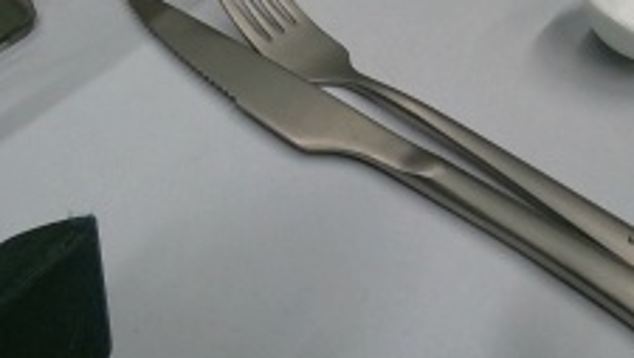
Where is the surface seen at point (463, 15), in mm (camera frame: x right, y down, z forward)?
(52, -58, 217)

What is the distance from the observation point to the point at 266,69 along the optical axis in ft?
0.621

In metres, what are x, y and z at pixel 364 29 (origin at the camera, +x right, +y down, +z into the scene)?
(0.017, -0.051, 0.210)

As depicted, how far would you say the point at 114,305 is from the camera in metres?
0.143

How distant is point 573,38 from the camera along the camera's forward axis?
21.1cm

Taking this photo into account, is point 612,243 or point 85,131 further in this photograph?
point 85,131

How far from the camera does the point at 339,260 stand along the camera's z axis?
0.499ft

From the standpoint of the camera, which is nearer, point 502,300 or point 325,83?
point 502,300

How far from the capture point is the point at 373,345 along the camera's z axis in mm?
138

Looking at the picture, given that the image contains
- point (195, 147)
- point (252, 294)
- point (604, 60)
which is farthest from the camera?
point (604, 60)

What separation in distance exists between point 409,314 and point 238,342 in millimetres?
40

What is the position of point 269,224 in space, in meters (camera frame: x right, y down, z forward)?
(-0.012, 0.012, 0.158)

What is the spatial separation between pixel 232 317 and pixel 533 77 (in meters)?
0.125

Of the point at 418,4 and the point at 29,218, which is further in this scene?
the point at 418,4

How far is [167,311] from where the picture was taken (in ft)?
0.468

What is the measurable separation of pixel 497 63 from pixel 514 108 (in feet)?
0.069

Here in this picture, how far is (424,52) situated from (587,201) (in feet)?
0.241

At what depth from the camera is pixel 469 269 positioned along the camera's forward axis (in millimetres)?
151

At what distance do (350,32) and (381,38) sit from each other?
0.011 meters

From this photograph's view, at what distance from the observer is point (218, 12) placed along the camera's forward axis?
0.213m

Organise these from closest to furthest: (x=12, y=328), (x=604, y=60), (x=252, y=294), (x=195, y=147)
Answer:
(x=12, y=328)
(x=252, y=294)
(x=195, y=147)
(x=604, y=60)

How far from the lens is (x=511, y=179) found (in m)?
0.165

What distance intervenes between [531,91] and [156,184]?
0.388 feet
